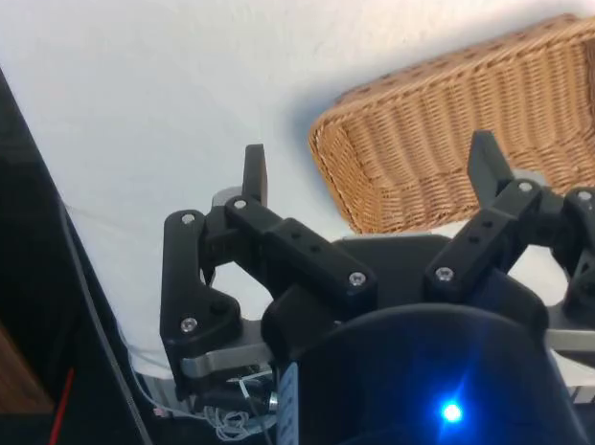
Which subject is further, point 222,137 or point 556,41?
point 222,137

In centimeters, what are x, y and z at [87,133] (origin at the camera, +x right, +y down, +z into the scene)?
(-22.4, -9.5, 62.7)

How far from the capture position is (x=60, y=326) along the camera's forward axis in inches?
48.37

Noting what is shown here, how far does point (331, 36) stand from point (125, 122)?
0.233 metres

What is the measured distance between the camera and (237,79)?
1.905 feet

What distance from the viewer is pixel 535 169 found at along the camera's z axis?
63.2 cm

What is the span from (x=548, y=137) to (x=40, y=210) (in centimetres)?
123.9

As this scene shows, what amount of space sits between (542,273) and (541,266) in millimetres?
14

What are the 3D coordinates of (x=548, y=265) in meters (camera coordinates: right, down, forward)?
(0.328, 0.057, 0.768)

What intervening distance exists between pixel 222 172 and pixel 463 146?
0.265 meters

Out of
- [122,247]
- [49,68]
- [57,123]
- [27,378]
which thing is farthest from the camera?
[27,378]

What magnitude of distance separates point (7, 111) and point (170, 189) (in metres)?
0.995

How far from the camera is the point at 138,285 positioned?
31.64 inches

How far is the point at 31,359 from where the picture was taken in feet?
3.917

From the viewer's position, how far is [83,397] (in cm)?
117.3

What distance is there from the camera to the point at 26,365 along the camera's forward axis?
1061mm

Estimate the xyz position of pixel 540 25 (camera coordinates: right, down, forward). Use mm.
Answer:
(220, -178, 534)

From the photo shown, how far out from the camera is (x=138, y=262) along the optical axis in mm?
770

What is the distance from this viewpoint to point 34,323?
4.109 feet

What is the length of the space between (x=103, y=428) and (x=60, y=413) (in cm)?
9.0

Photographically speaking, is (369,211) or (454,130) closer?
(454,130)

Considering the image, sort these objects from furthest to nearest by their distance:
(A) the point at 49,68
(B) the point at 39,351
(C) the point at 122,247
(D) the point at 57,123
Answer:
(B) the point at 39,351 → (C) the point at 122,247 → (D) the point at 57,123 → (A) the point at 49,68
